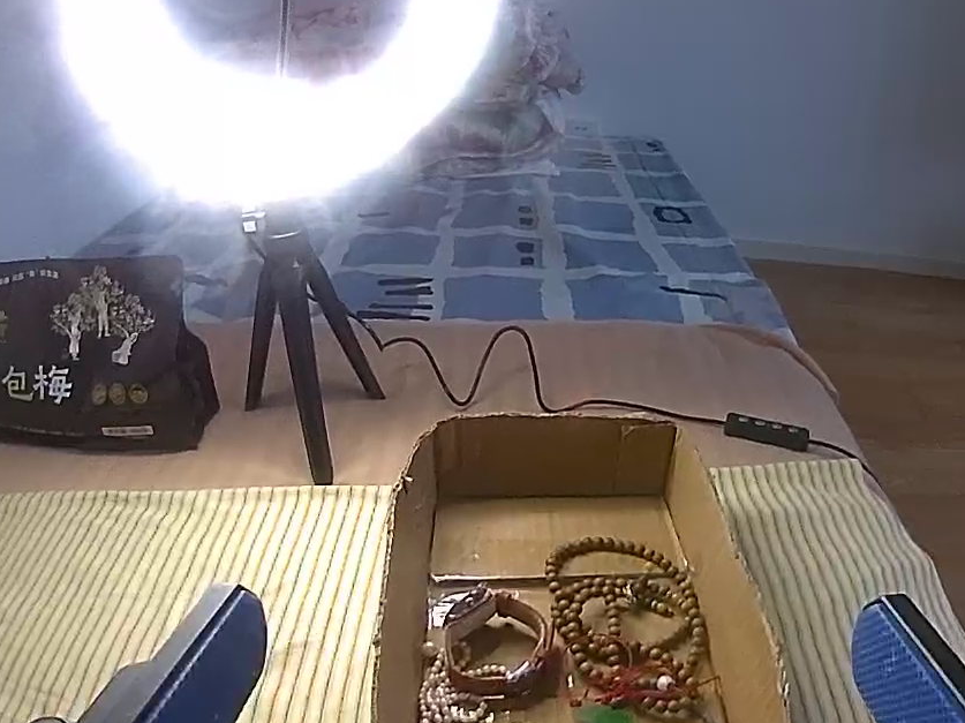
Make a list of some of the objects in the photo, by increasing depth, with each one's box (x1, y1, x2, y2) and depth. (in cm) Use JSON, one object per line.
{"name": "brown wooden bead bracelet", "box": [545, 537, 707, 716], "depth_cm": 34.1}
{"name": "brown leather watch", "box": [443, 586, 559, 700], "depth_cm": 36.0}

